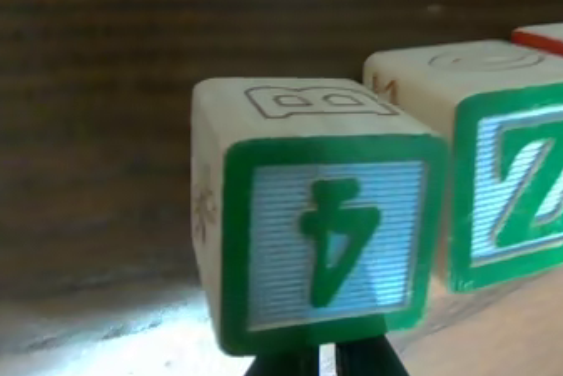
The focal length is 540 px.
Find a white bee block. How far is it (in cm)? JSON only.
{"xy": [318, 169], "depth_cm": 6.3}
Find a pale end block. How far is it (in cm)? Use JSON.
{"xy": [527, 109], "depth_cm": 7.3}
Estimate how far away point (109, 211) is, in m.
0.088
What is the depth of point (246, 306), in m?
0.065
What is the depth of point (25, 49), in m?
0.077
